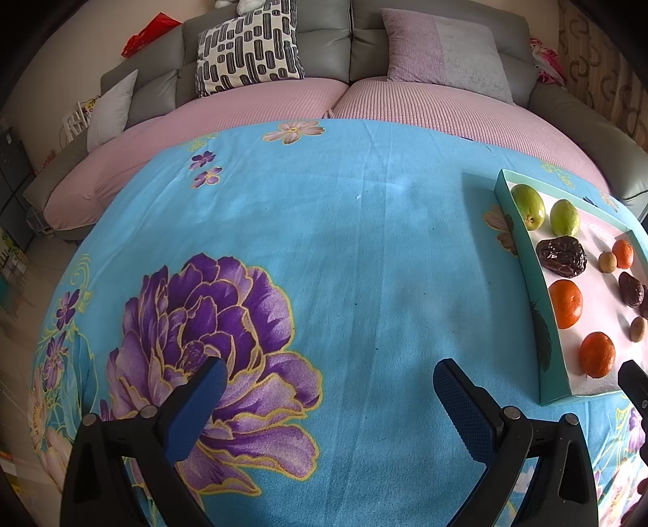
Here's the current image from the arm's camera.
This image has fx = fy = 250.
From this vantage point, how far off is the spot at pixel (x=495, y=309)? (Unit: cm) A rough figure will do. 14 cm.
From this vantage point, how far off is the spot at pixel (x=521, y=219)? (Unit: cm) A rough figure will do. 15 cm.
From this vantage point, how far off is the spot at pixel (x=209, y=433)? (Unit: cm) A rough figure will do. 11 cm.
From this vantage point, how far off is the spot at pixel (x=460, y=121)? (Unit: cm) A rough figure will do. 33 cm.
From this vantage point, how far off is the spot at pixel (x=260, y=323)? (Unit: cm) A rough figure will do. 15 cm.
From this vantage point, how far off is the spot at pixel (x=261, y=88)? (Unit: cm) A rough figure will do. 52 cm.
